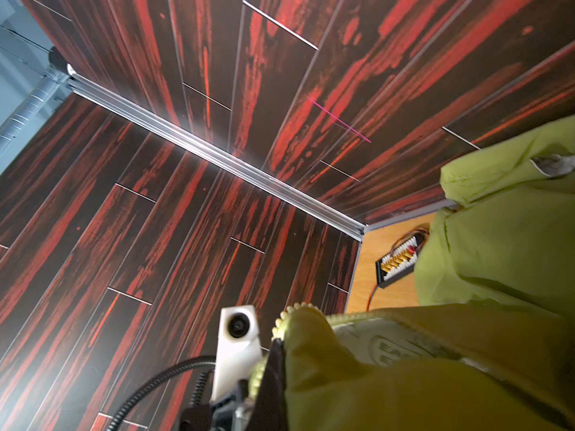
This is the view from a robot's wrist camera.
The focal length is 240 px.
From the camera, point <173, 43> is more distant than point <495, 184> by 5.7cm.
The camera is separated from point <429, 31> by 27.1cm.
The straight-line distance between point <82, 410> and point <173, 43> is 73.8cm.
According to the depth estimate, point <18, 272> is 53.9cm from the camera.
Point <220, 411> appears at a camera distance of 16.8cm.
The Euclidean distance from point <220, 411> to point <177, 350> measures 53.4cm.
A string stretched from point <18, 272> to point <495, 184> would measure 94.6cm.
